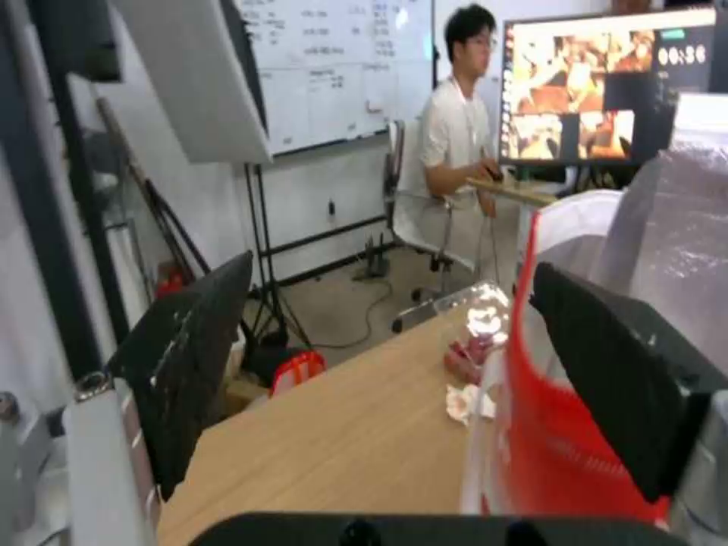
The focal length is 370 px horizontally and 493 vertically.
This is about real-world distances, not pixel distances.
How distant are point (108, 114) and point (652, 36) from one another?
2.64m

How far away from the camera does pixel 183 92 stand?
144.2 cm

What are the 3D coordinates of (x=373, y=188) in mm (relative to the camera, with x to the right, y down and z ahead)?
(99, -578, 3276)

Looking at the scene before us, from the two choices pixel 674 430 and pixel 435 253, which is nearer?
pixel 674 430

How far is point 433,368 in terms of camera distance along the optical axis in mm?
645

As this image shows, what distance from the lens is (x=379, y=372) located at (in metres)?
0.65

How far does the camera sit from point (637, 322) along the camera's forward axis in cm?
8.9

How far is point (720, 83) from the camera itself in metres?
1.15

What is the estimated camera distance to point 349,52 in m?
2.69

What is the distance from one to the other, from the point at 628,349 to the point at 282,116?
2.67 metres

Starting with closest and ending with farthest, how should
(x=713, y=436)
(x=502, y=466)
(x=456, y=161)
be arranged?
(x=713, y=436) < (x=502, y=466) < (x=456, y=161)

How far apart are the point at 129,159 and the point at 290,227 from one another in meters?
1.13

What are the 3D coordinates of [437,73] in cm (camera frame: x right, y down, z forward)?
(64.0, -129.7, 314.2)

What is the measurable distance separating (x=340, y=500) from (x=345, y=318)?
2155 mm

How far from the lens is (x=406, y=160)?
6.989ft

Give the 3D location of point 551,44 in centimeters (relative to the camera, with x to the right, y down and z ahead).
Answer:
(64.9, -59.4, 125.1)

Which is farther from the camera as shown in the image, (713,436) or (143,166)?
(143,166)

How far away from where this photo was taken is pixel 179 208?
8.420 feet

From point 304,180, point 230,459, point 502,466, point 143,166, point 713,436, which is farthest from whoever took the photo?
point 304,180

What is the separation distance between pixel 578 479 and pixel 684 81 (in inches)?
57.93

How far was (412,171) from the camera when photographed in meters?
2.12

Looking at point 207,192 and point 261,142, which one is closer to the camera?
point 261,142

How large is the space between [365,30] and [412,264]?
144.1 cm
